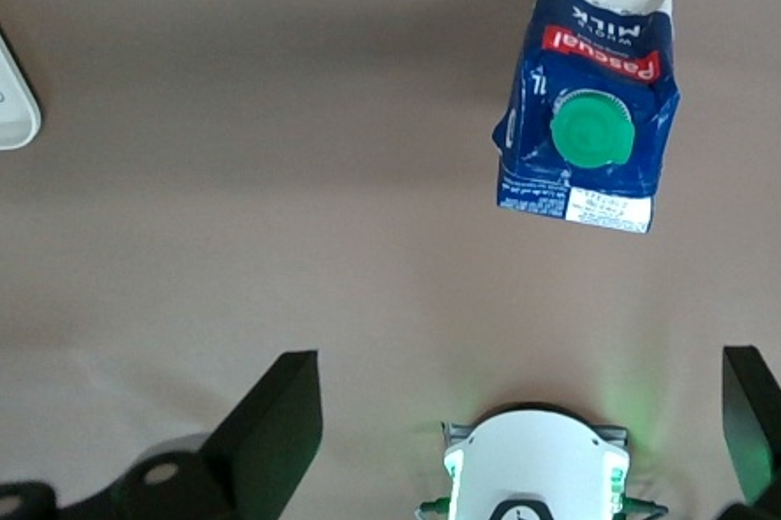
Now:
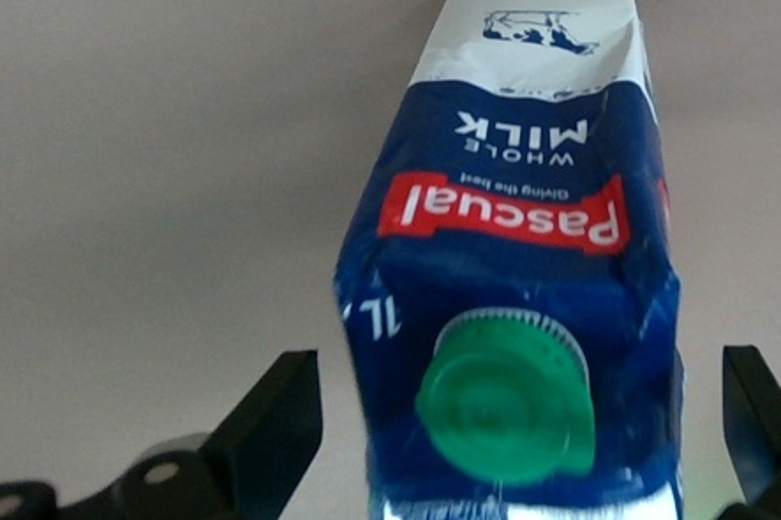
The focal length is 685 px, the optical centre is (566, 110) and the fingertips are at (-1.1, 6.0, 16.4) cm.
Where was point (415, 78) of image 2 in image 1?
out of view
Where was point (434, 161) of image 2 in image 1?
[563, 24]
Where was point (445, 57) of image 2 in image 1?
out of view
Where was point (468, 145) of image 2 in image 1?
[578, 22]
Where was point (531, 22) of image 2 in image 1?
out of view
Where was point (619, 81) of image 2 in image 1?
[659, 11]
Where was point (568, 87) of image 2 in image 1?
[629, 8]
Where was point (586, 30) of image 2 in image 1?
out of view
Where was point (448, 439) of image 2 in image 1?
[561, 143]
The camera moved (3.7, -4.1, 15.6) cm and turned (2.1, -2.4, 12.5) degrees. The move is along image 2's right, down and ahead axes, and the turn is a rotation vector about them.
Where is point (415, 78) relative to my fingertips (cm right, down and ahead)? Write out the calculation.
In image 1: out of view, so can't triangulate
Estimated depth ≈ 21.1 cm
Right of the camera = (x − centre x) × depth / focal length = (415 − 566) × 21.1 / 685 = -4.7 cm
Down from the camera = (y − centre y) × depth / focal length = (78 − 110) × 21.1 / 685 = -1.0 cm
From the fingertips = (right, down, depth) − fingertips = (-4.7, -1.0, 21.1) − (-1.1, 6.0, 16.4) = (-3.6, -7.0, 4.7) cm
Would the fingertips close on that exact spot? no
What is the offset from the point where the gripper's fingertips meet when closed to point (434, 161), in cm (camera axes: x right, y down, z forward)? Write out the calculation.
In image 1: (563, 24)
Lens distortion: small
Without the rotation = (563, 24) rotated by (-2.1, 2.4, -12.5) degrees = (576, 49)
Shift in x = 576 − 434 = 142 px
Pixels from centre = 576 − 566 = 10 px
Depth = (focal length × move right − pixels from centre × move ahead) / shift = (685 × 3.7 − 10 × 15.6) / 142 = (2534.5 − 156) / 142 = 2378.5 / 142 = 16.8 cm
Right of the camera = (x − centre x) × depth / focal length = (434 − 566) × 16.8 / 685 = -3.2 cm
Down from the camera = (y − centre y) × depth / focal length = (161 − 110) × 16.8 / 685 = 1.3 cm
From the fingertips = (right, down, depth) − fingertips = (-3.2, 1.3, 16.8) − (-1.1, 6.0, 16.4) = (-2.1, -4.7, 0.4) cm
Would the fingertips close on that exact spot? no
